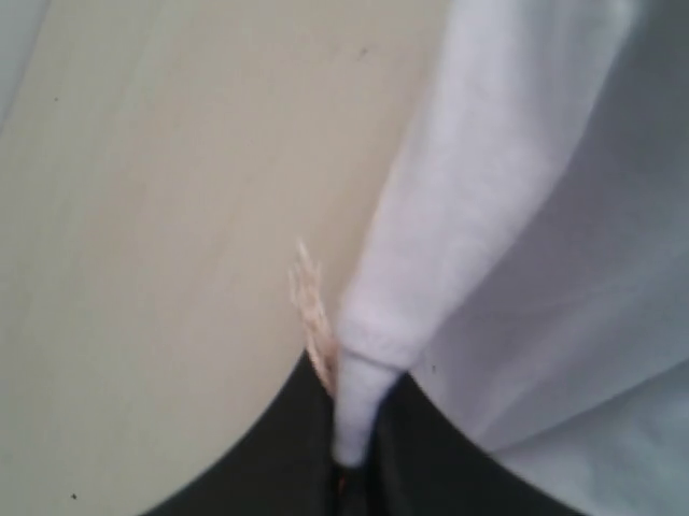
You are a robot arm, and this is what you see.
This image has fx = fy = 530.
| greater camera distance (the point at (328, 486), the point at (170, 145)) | The point at (170, 145). |
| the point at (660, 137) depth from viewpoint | 14.5 centimetres. |
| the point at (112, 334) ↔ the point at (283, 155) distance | 13.8 centimetres. |
